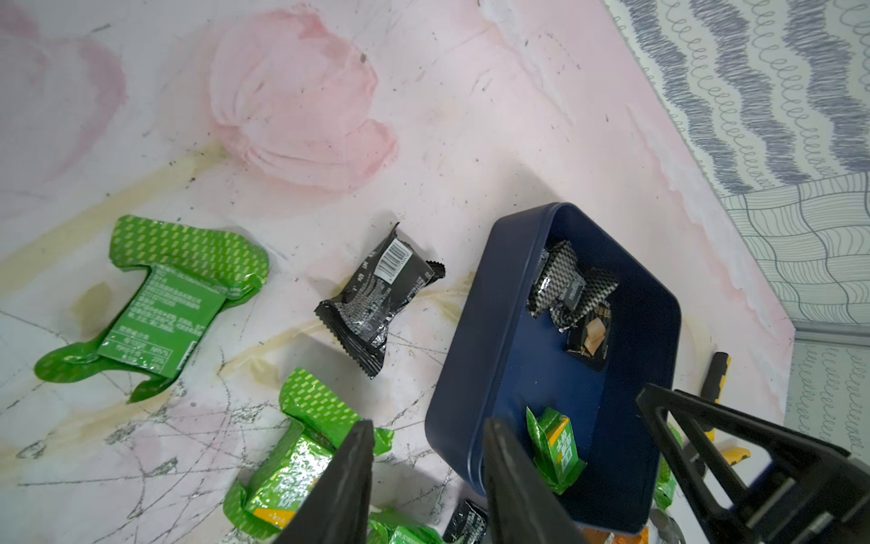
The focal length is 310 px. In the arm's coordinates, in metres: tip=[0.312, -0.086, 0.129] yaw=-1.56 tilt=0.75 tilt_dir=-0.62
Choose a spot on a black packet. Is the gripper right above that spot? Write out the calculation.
Black packet: pixel (394, 273)
Spot straight below the gripper: (343, 369)
Gap right in the picture ≈ 0.023 m
Gap up in the picture ≈ 0.056 m
Picture right, in the arm's axes = (cos(yaw), sin(yaw)) = (cos(-1.56), sin(-1.56)) = (0.011, -1.000)
Picture up, in the arm's axes = (-sin(yaw), cos(yaw)) = (1.000, 0.011)
Move = gap right × picture right + gap up × picture up = 0.023 × (0.011, -1.000) + 0.056 × (1.000, 0.011) = (0.056, -0.022) m
Goal = tip + move = (0.312, -0.086) + (0.056, -0.022) = (0.368, -0.108) m
Length of the move = √(0.056² + (-0.022)²) = 0.060 m
Lined up (within 0.02 m)? 0.060 ≥ 0.02, so no
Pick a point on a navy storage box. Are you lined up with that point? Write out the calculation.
Navy storage box: pixel (527, 375)
Spot straight below the gripper: (343, 369)
Gap right in the picture ≈ 0.156 m
Gap up in the picture ≈ -0.019 m
Picture right, in the arm's axes = (cos(yaw), sin(yaw)) = (cos(-1.56), sin(-1.56)) = (0.011, -1.000)
Picture up, in the arm's axes = (-sin(yaw), cos(yaw)) = (1.000, 0.011)
Move = gap right × picture right + gap up × picture up = 0.156 × (0.011, -1.000) + (-0.019) × (1.000, 0.011) = (-0.017, -0.156) m
Goal = tip + move = (0.312, -0.086) + (-0.017, -0.156) = (0.295, -0.242) m
Length of the move = √((-0.017)² + (-0.156)²) = 0.157 m
Lined up (within 0.02 m)? 0.157 ≥ 0.02, so no
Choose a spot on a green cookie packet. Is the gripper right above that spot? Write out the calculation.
Green cookie packet: pixel (261, 511)
Spot straight below the gripper: (343, 369)
Gap right in the picture ≈ -0.043 m
Gap up in the picture ≈ -0.059 m
Picture right, in the arm's axes = (cos(yaw), sin(yaw)) = (cos(-1.56), sin(-1.56)) = (0.011, -1.000)
Picture up, in the arm's axes = (-sin(yaw), cos(yaw)) = (1.000, 0.011)
Move = gap right × picture right + gap up × picture up = -0.043 × (0.011, -1.000) + (-0.059) × (1.000, 0.011) = (-0.059, 0.042) m
Goal = tip + move = (0.312, -0.086) + (-0.059, 0.042) = (0.253, -0.044) m
Length of the move = √((-0.059)² + 0.042²) = 0.072 m
Lined up (within 0.02 m)? 0.072 ≥ 0.02, so no
